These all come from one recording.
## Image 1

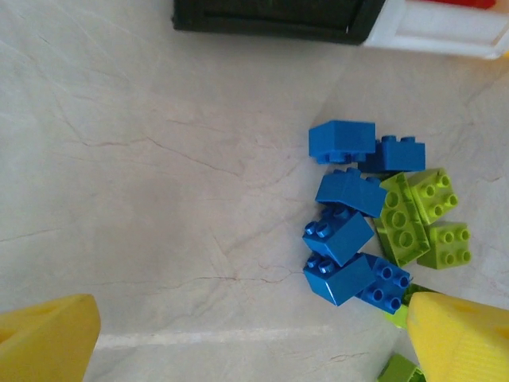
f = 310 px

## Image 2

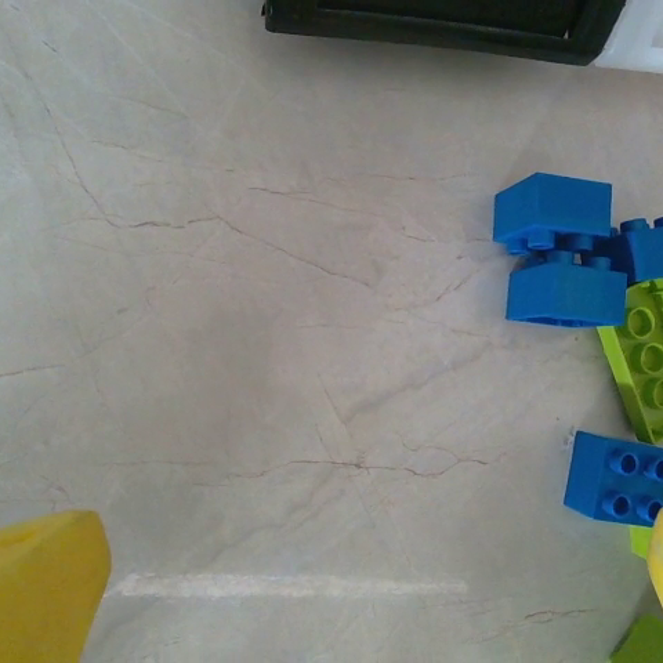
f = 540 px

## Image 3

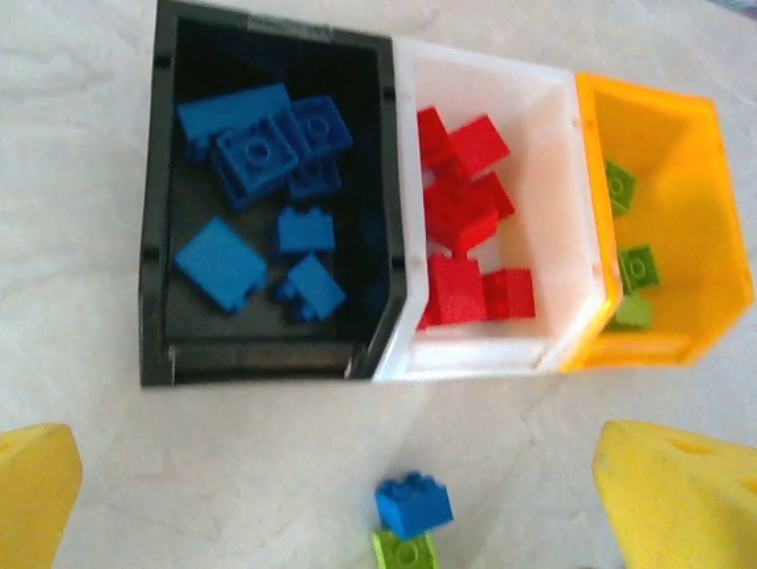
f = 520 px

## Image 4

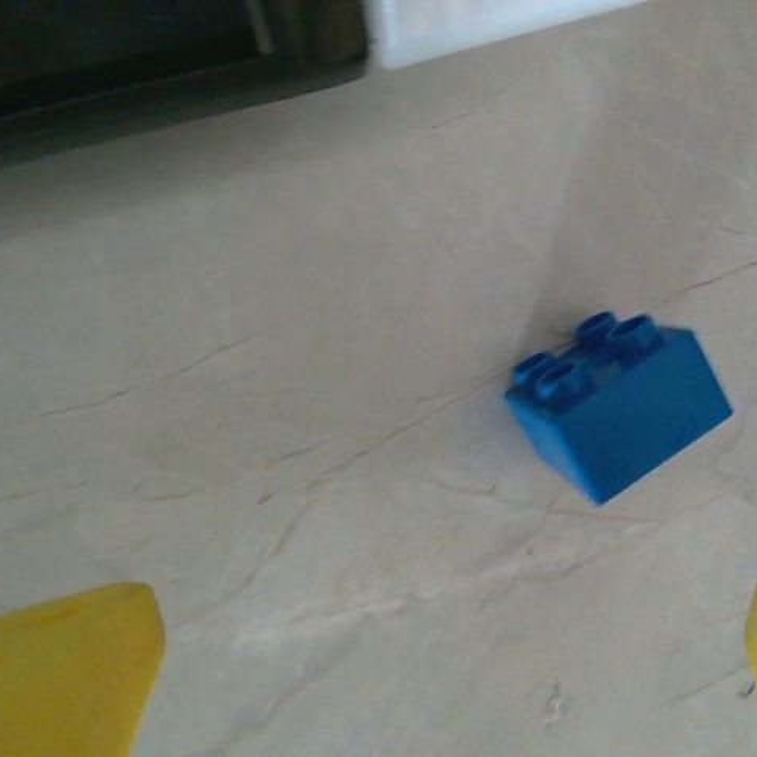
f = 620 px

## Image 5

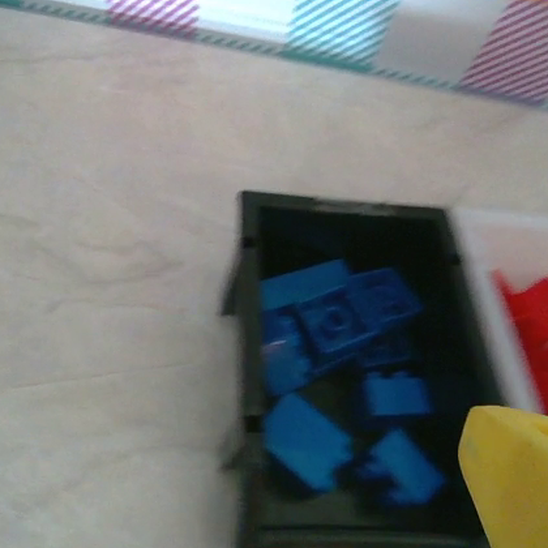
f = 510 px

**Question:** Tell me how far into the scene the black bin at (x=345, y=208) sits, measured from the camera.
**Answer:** 27.6 centimetres, roughly.

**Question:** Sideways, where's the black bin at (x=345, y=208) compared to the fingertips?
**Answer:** Looks like 7.8 centimetres to the right.

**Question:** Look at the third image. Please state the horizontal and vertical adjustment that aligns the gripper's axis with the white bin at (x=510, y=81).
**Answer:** About 10.6 centimetres to the right and 3.0 centimetres up.

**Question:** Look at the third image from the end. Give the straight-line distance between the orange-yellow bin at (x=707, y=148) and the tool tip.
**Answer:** The fingertips are 37.1 centimetres from the orange-yellow bin at (x=707, y=148).

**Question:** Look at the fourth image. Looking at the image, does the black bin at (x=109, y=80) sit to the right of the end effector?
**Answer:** no

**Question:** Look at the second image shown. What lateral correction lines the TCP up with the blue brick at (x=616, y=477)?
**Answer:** 9.2 centimetres to the right, roughly.

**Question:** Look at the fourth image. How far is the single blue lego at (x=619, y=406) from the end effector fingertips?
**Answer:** Around 4.6 centimetres, I'd say.

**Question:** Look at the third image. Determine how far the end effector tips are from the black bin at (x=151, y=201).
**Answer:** It measures 15.7 centimetres.

